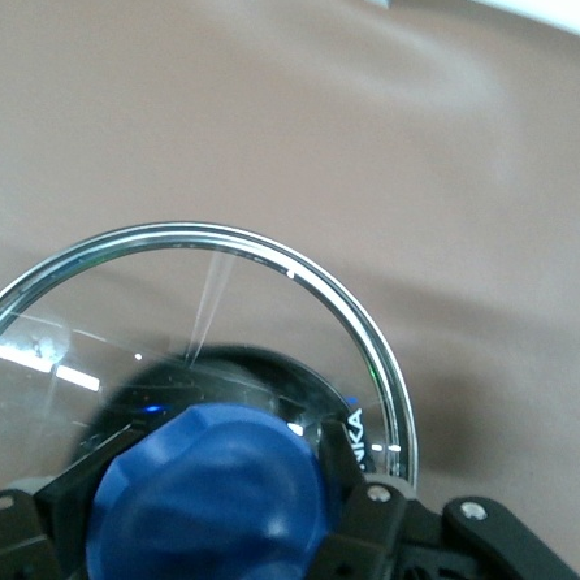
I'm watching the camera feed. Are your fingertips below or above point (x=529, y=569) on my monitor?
above
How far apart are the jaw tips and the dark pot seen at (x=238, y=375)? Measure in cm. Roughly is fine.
6
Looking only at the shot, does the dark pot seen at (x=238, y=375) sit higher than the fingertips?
yes
